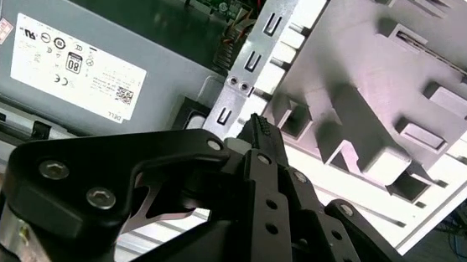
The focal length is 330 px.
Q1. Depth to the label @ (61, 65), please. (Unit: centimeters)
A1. Somewhere near 20.2 cm.

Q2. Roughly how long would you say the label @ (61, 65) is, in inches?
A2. 3.0 in end to end.

